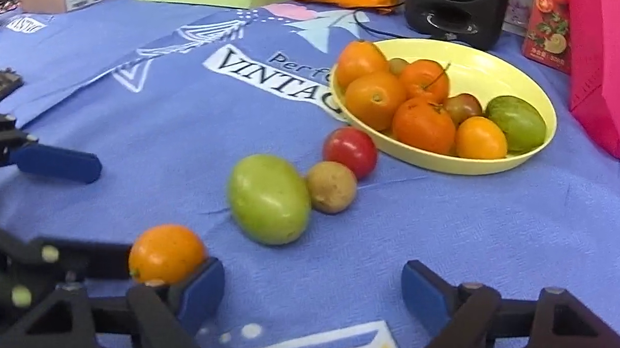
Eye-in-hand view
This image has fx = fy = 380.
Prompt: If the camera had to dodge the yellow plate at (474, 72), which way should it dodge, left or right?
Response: left

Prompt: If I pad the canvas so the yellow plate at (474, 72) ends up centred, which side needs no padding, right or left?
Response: left

